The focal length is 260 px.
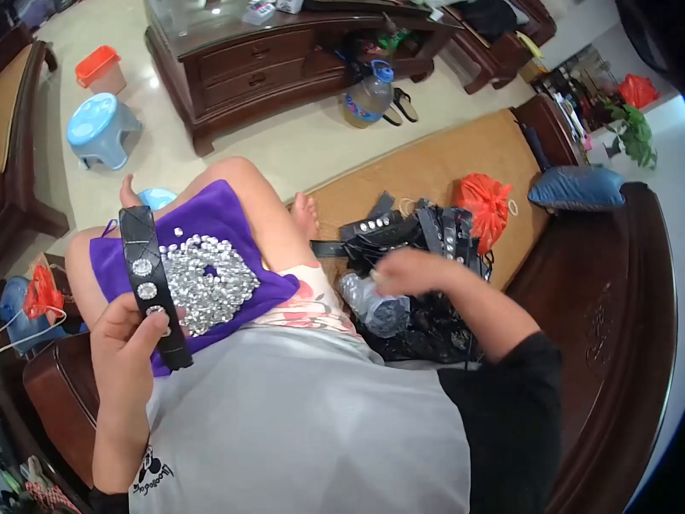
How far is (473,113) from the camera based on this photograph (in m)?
1.63

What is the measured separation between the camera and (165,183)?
2.851 feet

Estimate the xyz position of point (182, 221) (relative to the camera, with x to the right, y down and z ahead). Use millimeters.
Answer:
(-227, -52, 324)

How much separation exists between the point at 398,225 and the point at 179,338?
1.790 ft

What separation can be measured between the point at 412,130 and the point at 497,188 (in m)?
0.82

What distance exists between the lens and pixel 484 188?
2.219 ft

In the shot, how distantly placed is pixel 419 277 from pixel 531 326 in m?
0.18

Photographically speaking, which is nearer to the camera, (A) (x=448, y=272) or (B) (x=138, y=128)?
(A) (x=448, y=272)

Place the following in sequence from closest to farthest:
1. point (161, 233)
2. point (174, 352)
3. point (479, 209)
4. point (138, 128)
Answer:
point (174, 352)
point (161, 233)
point (479, 209)
point (138, 128)

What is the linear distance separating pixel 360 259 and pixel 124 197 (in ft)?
2.18

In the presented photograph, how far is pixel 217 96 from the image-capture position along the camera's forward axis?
0.65 m

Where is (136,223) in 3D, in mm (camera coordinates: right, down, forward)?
(-171, -28, 170)

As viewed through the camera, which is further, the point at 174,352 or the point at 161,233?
the point at 161,233

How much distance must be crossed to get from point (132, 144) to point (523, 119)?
1863 mm

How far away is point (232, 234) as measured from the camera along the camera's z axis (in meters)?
0.35

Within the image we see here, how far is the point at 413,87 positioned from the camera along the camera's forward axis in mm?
1350

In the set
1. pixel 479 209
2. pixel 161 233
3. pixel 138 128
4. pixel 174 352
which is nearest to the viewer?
pixel 174 352

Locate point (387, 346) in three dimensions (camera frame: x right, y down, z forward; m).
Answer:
(0.098, 0.185, 0.526)

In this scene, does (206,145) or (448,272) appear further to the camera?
(206,145)

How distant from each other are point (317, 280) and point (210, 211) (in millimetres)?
191

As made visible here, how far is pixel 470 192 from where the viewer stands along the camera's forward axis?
2.250ft

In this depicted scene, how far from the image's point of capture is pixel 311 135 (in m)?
1.09

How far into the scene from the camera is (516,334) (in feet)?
0.89
